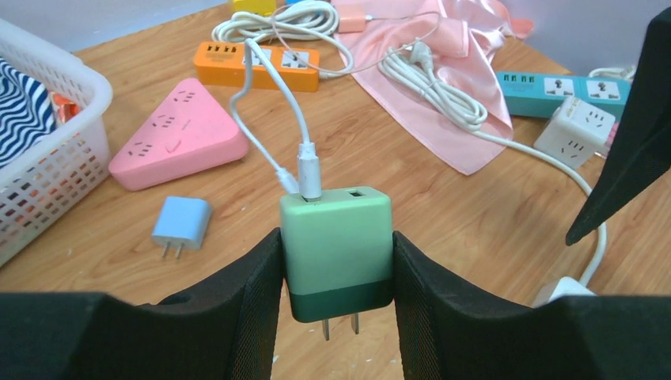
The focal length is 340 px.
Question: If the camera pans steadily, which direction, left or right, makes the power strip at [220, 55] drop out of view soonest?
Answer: Right

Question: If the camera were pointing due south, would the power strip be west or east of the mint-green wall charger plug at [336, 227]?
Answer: East

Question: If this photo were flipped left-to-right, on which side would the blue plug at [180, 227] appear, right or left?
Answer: Right

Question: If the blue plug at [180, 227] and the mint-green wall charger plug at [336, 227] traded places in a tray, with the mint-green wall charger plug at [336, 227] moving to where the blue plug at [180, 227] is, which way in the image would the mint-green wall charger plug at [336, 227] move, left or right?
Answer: Left

